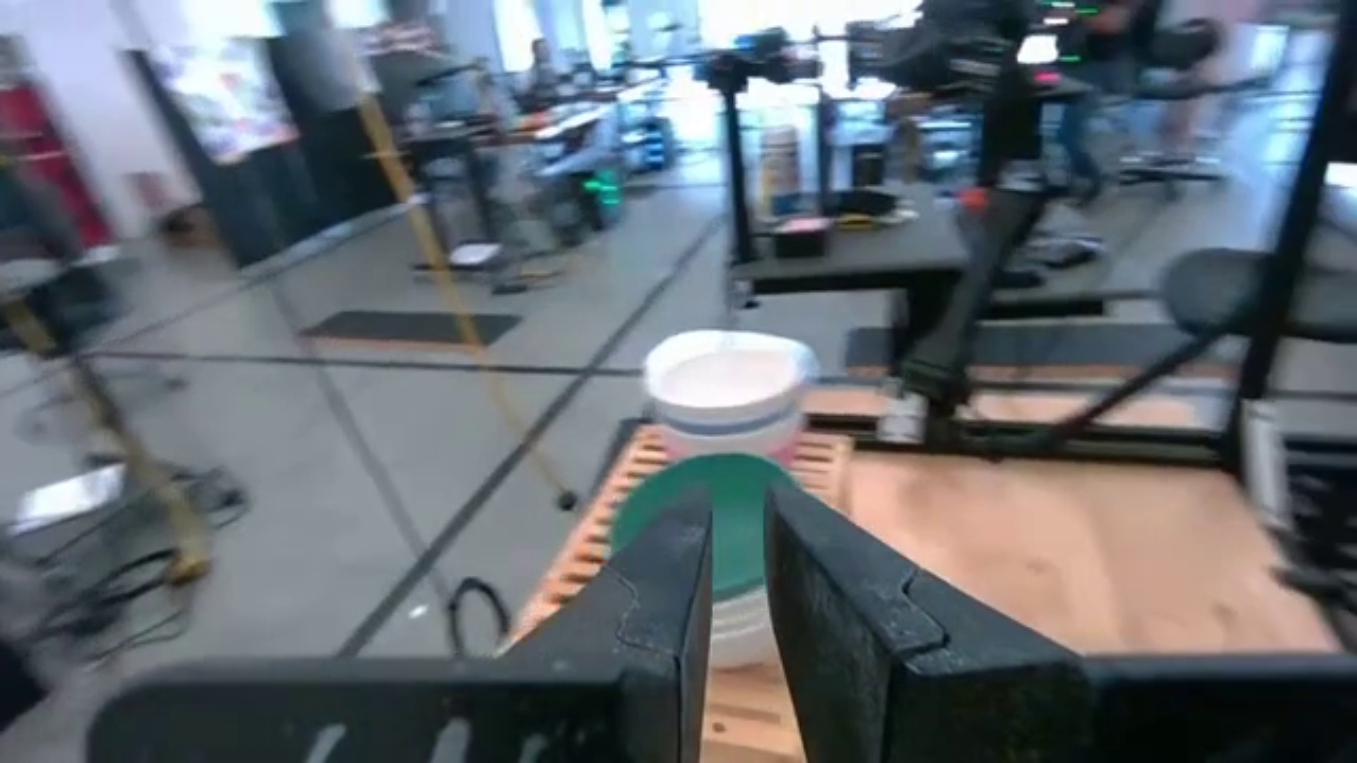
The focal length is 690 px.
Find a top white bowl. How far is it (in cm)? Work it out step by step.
Pixel: (728, 378)
Opposite edges: (645, 379), (814, 373)
Size in pixels = sqrt((814 - 645)^2 + (379 - 373)^2) = 169 px
Real size: about 17.0 cm
Depth = focal length * real size / size in pixels = 690 * 17.0 / 169 = 69.4 cm
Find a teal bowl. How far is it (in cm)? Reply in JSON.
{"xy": [736, 475], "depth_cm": 55.4}
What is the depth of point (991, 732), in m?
0.044
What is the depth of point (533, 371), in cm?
325.4
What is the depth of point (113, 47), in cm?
419.4
